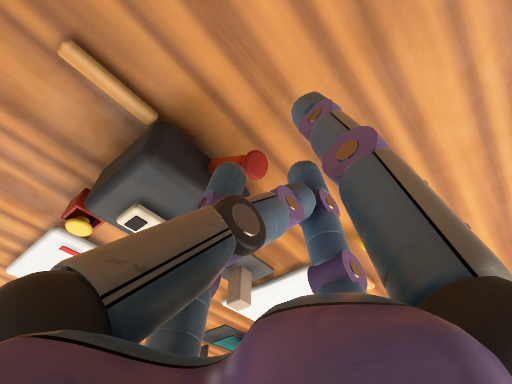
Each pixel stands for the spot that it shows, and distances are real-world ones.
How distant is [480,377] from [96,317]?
2.21 inches

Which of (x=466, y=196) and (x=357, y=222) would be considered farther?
(x=466, y=196)

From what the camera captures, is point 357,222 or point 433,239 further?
point 357,222

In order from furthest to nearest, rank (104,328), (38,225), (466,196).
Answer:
(38,225), (466,196), (104,328)

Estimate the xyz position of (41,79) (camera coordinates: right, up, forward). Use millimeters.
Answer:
(-168, 88, 232)

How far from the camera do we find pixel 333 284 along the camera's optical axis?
13.8 centimetres

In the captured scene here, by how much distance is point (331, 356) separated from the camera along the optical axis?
1.11 inches

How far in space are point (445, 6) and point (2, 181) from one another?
1.373 ft

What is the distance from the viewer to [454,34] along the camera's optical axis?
208mm

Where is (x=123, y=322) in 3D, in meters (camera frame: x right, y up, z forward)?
(-0.025, -0.025, 0.057)

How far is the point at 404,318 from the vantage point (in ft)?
0.103

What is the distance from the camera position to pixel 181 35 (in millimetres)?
209

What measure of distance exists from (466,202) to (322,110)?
0.926 feet

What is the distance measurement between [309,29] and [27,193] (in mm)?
326

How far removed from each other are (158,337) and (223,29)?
0.193 metres

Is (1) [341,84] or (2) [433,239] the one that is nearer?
(2) [433,239]

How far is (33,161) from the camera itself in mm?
289

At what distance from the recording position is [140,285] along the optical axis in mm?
62

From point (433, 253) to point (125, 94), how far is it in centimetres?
23.6

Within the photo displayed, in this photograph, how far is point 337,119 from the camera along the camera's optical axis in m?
0.118

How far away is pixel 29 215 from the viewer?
0.345 meters

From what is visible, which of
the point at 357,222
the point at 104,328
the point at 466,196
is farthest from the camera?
the point at 466,196

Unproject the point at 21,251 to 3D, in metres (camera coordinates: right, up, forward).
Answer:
(-0.313, -0.079, 0.396)
